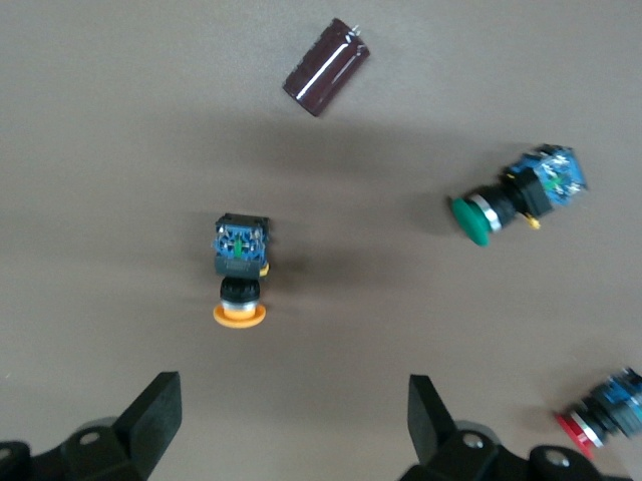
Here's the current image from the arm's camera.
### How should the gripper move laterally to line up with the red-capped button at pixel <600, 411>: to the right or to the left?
right

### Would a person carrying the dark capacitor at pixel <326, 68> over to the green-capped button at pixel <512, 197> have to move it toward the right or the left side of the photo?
right

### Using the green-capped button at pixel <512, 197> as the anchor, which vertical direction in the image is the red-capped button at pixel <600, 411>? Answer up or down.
down

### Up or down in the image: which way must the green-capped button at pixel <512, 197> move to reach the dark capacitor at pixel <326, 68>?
up

